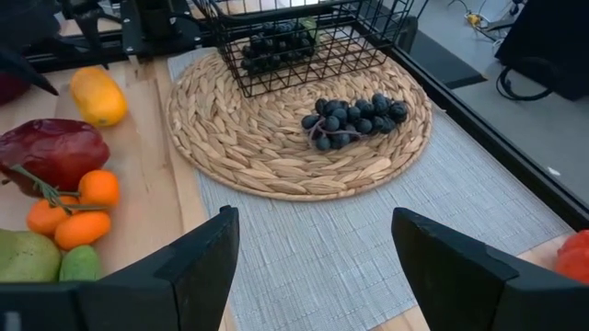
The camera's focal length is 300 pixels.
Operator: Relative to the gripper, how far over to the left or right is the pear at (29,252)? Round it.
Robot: Close to 21 cm left.
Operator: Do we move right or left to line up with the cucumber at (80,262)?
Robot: The answer is left.
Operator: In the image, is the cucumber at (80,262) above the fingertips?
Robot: No.
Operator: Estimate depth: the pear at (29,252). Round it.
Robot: That's 23 cm.
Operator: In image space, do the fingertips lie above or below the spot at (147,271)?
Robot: In the shot, the fingertips are above the spot at (147,271).
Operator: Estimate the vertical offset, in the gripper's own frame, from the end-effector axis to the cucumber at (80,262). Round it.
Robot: I'd say 10 cm down.
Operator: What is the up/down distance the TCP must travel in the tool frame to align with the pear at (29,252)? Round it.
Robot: You need 8 cm down.
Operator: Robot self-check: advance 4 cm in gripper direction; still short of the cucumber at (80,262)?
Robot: yes
